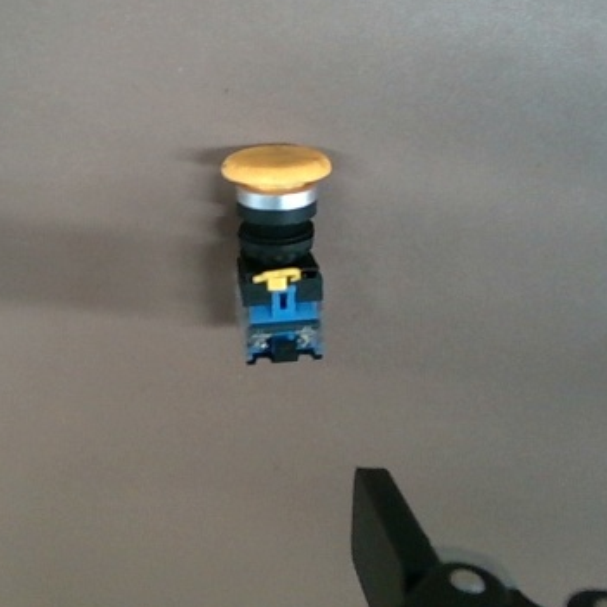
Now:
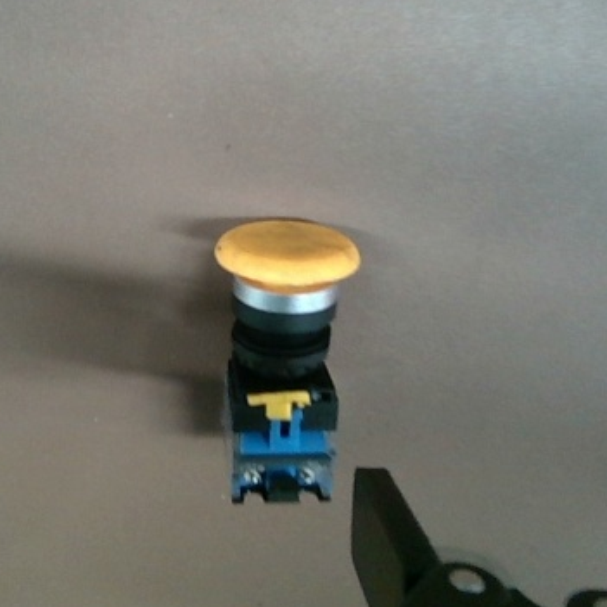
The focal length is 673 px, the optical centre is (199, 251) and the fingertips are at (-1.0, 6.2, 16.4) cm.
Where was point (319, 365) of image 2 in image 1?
[306, 252]
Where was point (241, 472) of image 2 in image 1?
[252, 341]
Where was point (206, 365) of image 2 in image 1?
[220, 267]
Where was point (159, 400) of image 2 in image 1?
[183, 297]
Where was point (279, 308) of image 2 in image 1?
[272, 206]
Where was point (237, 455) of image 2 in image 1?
[248, 326]
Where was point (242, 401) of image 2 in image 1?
[249, 281]
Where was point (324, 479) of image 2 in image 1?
[316, 342]
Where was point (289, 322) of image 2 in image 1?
[281, 217]
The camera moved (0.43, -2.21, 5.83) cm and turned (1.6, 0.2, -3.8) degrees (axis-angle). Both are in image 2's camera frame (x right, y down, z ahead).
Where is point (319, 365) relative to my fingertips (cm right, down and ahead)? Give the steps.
In image 1: (306, 252)
Lens distortion: small
Without the rotation = (306, 252) rotated by (-1.6, -0.2, 3.8) degrees = (303, 278)
Shift in y = 278 − 365 = -87 px
Pixels from centre = 278 − 251 = 27 px
Depth = (focal length × move down − pixels from centre × move ahead) ÷ shift = (673 × (-2.21) − 27 × 5.83) ÷ (-87) = (-1487.33 − 157.41) ÷ (-87) = -1644.74 ÷ (-87) = 18.9 cm
Right of the camera = (x − centre x) × depth ÷ focal length = (319 − 199) × 18.9 ÷ 673 = 3.4 cm
Down from the camera = (y − centre y) × depth ÷ focal length = (365 − 251) × 18.9 ÷ 673 = 3.2 cm
From the fingertips = (right, down, depth) − fingertips = (3.4, 3.2, 18.9) − (-1.0, 6.2, 16.4) = (4.4, -3.0, 2.5) cm
Between the fingers? no
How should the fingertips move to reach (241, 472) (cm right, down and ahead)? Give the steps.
In image 1: (252, 341)
Lens distortion: small
Without the rotation = (252, 341) rotated by (-1.6, -0.2, 3.8) degrees = (243, 363)
Shift in y = 363 − 472 = -109 px
Pixels from centre = 363 − 251 = 112 px
Depth = (focal length × move down − pixels from centre × move ahead) ÷ shift = (673 × (-2.21) − 112 × 5.83) ÷ (-109) = (-1487.33 − 652.96) ÷ (-109) = -2140.29 ÷ (-109) = 19.6 cm
Right of the camera = (x − centre x) × depth ÷ focal length = (241 − 199) × 19.6 ÷ 673 = 1.2 cm
Down from the camera = (y − centre y) × depth ÷ focal length = (472 − 251) × 19.6 ÷ 673 = 6.4 cm
From the fingertips = (right, down, depth) − fingertips = (1.2, 6.4, 19.6) − (-1.0, 6.2, 16.4) = (2.2, 0.2, 3.2) cm
Between the fingers? no
